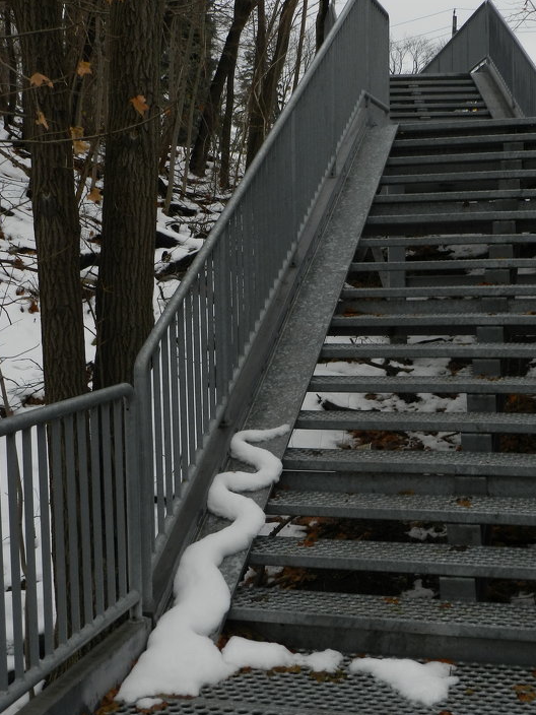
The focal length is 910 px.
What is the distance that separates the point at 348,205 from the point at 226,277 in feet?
7.60

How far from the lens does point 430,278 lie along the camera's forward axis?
25.5ft

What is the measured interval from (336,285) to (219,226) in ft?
4.76

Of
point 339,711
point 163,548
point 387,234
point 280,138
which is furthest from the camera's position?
point 387,234

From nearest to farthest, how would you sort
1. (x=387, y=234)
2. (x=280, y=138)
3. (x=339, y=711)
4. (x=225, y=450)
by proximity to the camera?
(x=339, y=711), (x=225, y=450), (x=280, y=138), (x=387, y=234)

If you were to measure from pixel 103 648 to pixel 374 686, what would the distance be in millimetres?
951

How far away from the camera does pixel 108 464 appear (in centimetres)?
317

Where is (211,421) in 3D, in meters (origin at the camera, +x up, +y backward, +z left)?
(-0.30, -4.23, 0.26)

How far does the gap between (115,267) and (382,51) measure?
545cm

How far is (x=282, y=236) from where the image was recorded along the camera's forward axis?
5407mm

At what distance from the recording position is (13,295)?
32.8 ft

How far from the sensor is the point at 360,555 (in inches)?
150

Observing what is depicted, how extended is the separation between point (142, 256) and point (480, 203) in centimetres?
322

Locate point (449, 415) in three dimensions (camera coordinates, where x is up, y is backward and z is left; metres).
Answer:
(-0.30, -4.63, -0.92)

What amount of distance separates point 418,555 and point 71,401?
65.0 inches

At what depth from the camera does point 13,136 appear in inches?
536

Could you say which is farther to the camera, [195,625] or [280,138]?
[280,138]

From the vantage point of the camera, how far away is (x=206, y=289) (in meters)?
4.21

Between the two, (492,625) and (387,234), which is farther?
(387,234)

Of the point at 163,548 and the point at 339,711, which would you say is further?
the point at 163,548

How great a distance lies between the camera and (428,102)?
13.3 m

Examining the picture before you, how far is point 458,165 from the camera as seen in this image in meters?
7.73

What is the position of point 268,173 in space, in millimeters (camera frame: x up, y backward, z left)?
(1029, -5104, -3)
